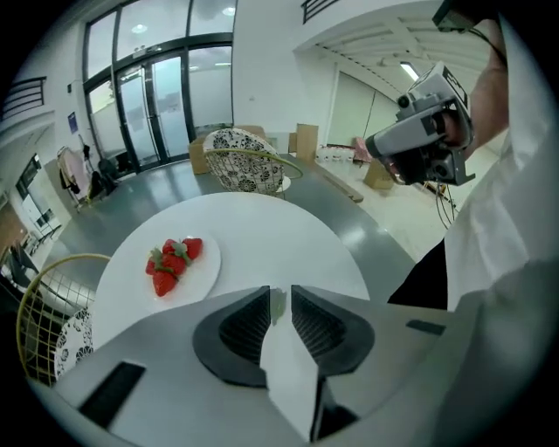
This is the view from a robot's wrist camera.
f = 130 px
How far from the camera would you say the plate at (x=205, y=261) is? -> Around 18.1 cm.
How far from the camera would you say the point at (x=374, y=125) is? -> Around 316.6 cm.
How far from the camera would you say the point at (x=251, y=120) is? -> Around 236.2 cm.
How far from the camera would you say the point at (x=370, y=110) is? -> Around 282.5 cm.
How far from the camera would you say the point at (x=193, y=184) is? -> Around 178.9 cm.
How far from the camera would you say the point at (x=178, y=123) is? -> Around 197.9 cm.
